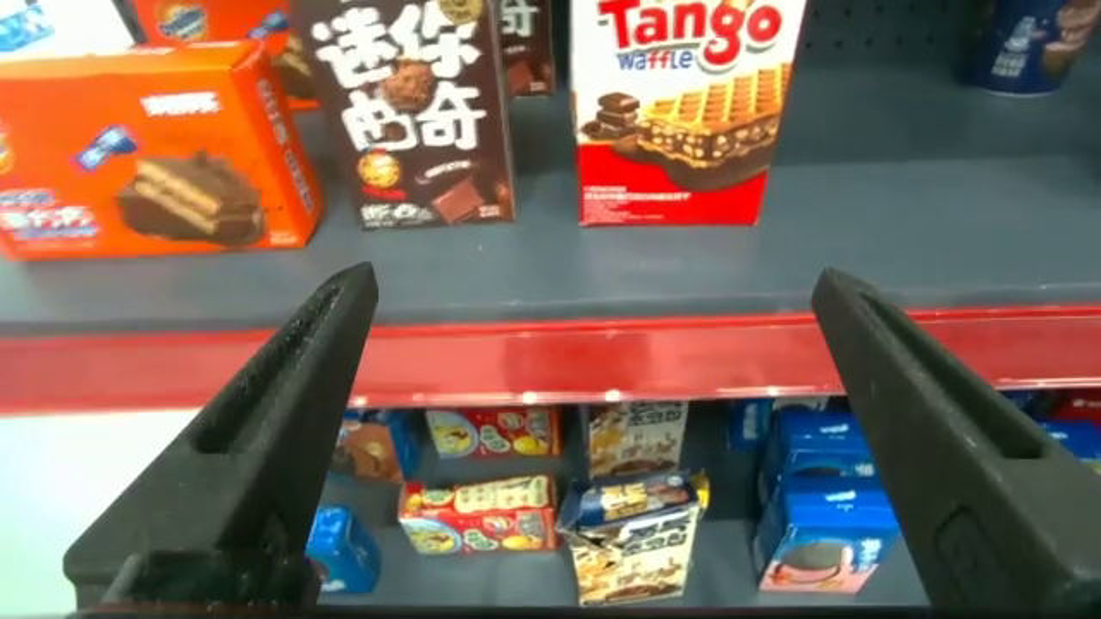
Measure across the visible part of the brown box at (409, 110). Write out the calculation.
Physical size ≈ 8.9 cm
Opposite edges: (323, 115), (507, 106)
Size in the image = √((507 − 323)² + (115 − 106)²) = 184 px
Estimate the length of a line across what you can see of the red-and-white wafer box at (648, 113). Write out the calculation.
Physical size ≈ 9.6 cm
Opposite edges: (573, 113), (781, 113)
Size in the image = 781 − 573 = 208 px
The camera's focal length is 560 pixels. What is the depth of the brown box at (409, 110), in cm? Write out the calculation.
Distance = focal length × physical size / size in the image = 560 × 8.9 / 184 = 27.1 cm
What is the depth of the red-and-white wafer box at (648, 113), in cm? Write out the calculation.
Distance = focal length × physical size / size in the image = 560 × 9.6 / 208 = 25.8 cm
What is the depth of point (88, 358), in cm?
26.3
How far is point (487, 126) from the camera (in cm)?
27.3
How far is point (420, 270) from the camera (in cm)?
28.1
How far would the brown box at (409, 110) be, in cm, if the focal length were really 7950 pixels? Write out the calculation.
Distance = focal length × physical size / size in the image = 7950 × 8.9 / 184 = 384.5 cm
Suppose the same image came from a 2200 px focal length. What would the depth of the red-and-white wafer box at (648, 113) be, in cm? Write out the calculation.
Distance = focal length × physical size / size in the image = 2200 × 9.6 / 208 = 101.5 cm
